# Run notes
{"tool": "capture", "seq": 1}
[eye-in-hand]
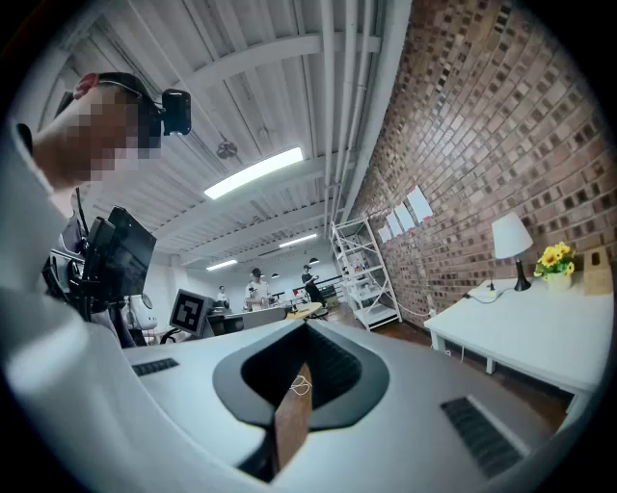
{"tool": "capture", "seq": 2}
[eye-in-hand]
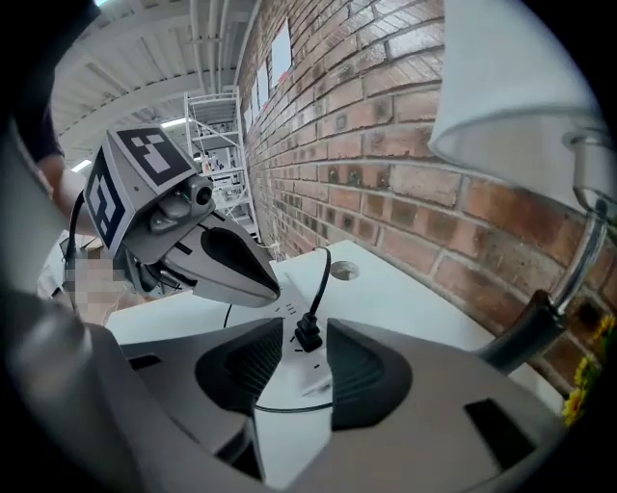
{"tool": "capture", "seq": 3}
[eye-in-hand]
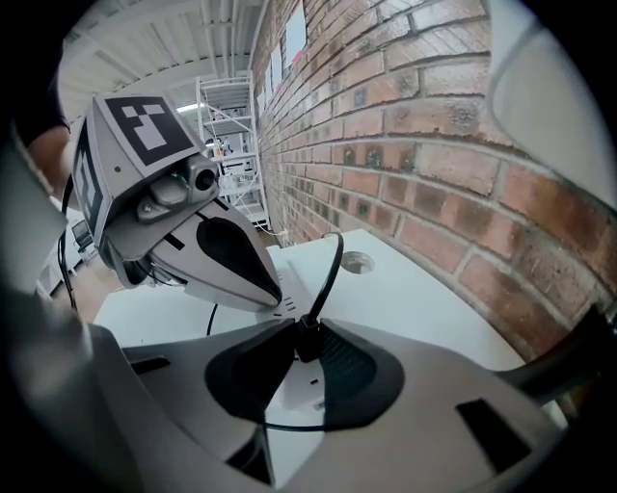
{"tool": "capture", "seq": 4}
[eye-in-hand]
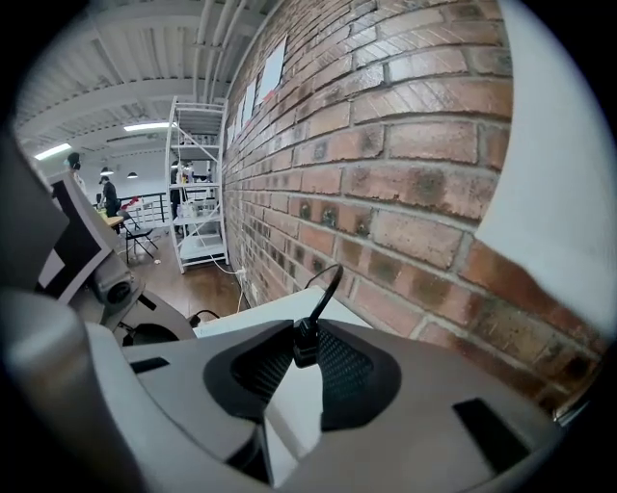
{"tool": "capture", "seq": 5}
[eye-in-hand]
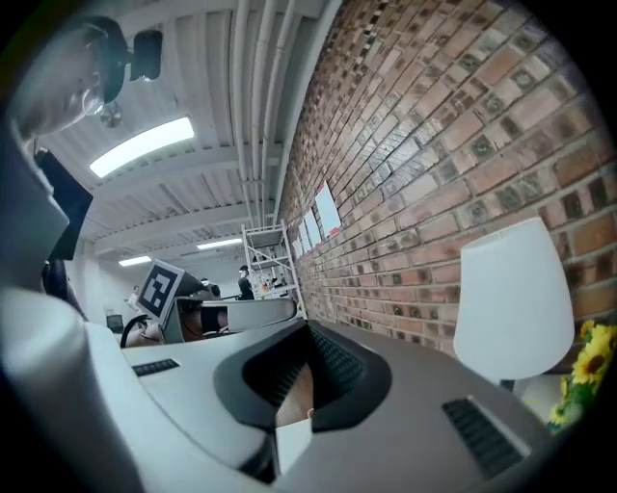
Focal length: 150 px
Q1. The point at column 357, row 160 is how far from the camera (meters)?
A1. 0.5

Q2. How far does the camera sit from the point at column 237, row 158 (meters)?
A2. 1.6

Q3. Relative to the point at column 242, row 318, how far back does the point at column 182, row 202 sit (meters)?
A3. 2.1

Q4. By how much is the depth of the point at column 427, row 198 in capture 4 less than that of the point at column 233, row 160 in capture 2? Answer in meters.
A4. 1.6

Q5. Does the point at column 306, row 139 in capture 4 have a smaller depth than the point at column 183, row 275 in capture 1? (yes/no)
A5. Yes

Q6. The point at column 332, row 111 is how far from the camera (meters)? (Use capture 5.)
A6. 0.6

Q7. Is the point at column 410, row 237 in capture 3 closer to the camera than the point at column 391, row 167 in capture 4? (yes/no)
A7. No

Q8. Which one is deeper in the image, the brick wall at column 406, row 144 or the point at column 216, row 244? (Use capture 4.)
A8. point at column 216, row 244

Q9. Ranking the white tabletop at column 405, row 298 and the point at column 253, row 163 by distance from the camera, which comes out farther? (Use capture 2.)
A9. point at column 253, row 163

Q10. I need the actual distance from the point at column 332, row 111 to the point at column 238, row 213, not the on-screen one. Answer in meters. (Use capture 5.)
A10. 2.8

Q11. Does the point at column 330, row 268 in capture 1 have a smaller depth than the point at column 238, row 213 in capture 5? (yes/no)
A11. No

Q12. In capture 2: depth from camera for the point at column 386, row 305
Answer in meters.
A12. 0.2

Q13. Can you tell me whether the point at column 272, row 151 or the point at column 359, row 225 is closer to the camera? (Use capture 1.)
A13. point at column 272, row 151

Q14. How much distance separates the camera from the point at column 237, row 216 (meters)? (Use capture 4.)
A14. 0.9

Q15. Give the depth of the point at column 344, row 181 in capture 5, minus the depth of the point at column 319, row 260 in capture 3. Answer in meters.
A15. 0.4

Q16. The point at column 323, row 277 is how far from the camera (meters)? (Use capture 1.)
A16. 4.2

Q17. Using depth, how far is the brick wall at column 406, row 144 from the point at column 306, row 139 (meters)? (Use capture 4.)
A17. 0.2

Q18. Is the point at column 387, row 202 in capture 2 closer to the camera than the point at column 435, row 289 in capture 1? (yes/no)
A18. Yes

